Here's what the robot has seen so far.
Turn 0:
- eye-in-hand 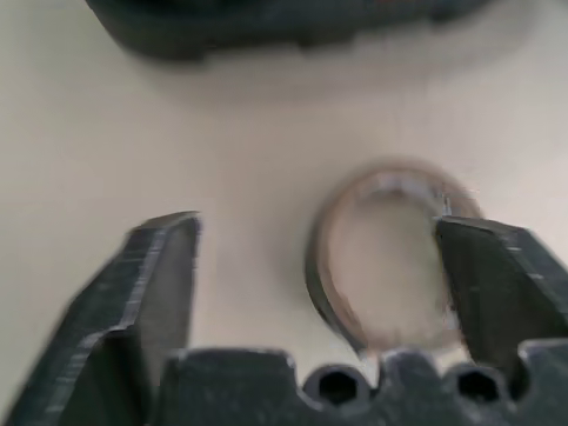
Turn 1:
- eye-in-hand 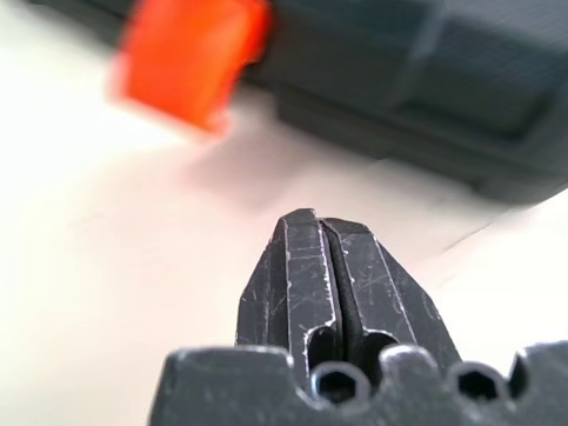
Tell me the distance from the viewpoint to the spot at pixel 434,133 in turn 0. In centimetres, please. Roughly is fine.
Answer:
About 15 cm.
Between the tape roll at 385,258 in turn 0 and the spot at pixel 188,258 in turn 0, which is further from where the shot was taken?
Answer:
The tape roll at 385,258 in turn 0.
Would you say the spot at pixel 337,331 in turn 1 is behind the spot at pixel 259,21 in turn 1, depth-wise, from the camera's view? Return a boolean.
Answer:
False
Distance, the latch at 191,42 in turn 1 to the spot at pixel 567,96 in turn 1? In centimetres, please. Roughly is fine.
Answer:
About 9 cm.
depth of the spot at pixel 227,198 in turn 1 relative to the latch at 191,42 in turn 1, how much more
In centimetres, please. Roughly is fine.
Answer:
About 4 cm.
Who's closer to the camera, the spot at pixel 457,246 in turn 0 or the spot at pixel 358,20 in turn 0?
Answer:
The spot at pixel 457,246 in turn 0.
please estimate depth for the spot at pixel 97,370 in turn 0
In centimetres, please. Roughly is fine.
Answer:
About 6 cm.
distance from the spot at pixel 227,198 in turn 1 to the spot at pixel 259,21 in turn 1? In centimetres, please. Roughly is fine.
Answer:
About 6 cm.
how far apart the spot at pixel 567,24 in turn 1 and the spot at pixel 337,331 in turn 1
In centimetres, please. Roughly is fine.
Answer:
About 10 cm.
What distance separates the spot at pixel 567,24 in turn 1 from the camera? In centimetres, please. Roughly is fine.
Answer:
About 11 cm.
